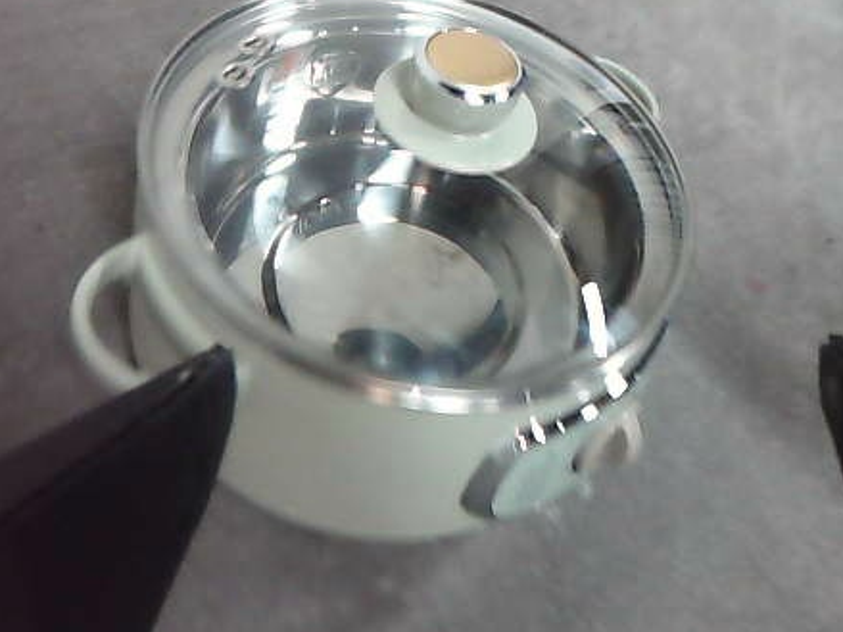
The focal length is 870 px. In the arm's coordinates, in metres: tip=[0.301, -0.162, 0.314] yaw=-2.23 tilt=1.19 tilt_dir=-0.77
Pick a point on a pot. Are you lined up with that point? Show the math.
Pot: at (325, 452)
Where the gripper would land if lowered straight down: below the image
Error right in the image ~ -0.025 m
Error up in the image ~ 0.096 m
Image right, in the arm's axes = (cos(yaw), sin(yaw)) = (cos(-2.23), sin(-2.23)) = (-0.612, -0.790)
Image up, in the arm's axes = (-sin(yaw), cos(yaw)) = (0.790, -0.612)
Move = error right * image right + error up * image up = -0.025 * (-0.612, -0.790) + 0.096 * (0.790, -0.612) = (0.091, -0.039) m
Goal = tip + move = (0.301, -0.162) + (0.091, -0.039) = (0.392, -0.201) m
Distance to move = sqrt(0.091**2 + (-0.039)**2) = 0.099 m
Lined up (within 0.02 m)? 0.099 >= 0.02, so no
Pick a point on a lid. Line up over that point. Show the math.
Lid: at (287, 135)
Where the gripper would land if lowered straight down: below the image
Error right in the image ~ -0.071 m
Error up in the image ~ 0.254 m
Image right, in the arm's axes = (cos(yaw), sin(yaw)) = (cos(-2.23), sin(-2.23)) = (-0.612, -0.790)
Image up, in the arm's axes = (-sin(yaw), cos(yaw)) = (0.790, -0.612)
Move = error right * image right + error up * image up = -0.071 * (-0.612, -0.790) + 0.254 * (0.790, -0.612) = (0.244, -0.099) m
Goal = tip + move = (0.301, -0.162) + (0.244, -0.099) = (0.545, -0.261) m
Distance to move = sqrt(0.244**2 + (-0.099)**2) = 0.263 m
Lined up before the move (within 0.02 m)? 0.263 >= 0.02, so no
